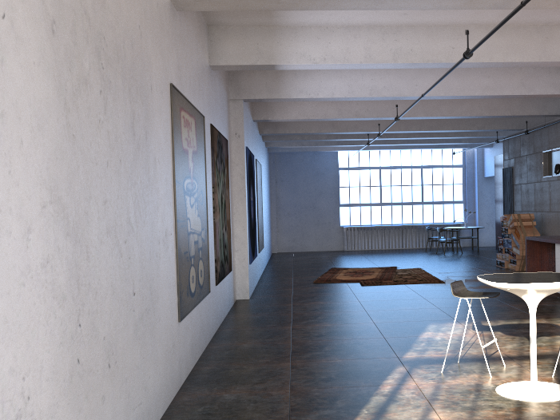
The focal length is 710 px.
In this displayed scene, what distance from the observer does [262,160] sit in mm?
19402

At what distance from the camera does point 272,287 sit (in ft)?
46.2

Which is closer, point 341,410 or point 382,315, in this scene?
point 341,410

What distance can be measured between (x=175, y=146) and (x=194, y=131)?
131 cm

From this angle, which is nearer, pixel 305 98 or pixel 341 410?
pixel 341 410

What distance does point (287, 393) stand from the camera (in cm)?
598

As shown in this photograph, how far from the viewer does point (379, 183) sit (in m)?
25.5

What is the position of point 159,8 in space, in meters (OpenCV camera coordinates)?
(-0.98, -1.65, 5.99)

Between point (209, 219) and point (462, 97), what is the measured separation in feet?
19.2

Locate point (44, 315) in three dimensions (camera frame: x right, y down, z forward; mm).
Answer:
(-982, 442, 3069)

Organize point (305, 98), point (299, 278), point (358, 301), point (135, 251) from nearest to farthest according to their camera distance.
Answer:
point (135, 251) < point (358, 301) < point (305, 98) < point (299, 278)

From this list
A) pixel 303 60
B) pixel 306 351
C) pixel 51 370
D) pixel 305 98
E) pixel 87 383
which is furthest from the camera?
pixel 305 98

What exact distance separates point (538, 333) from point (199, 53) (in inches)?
204

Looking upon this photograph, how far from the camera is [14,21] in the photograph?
288 centimetres

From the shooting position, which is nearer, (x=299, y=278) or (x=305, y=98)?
(x=305, y=98)

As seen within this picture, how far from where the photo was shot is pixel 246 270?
12.4 metres

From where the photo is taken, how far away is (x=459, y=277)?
14713mm

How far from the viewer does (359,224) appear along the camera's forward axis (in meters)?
25.5

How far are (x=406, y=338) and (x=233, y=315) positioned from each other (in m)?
3.27

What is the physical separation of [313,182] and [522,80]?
13584 millimetres

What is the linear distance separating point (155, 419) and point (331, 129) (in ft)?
44.2

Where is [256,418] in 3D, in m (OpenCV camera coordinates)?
(-0.17, 1.56, 5.31)

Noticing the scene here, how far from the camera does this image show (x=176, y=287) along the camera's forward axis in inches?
251
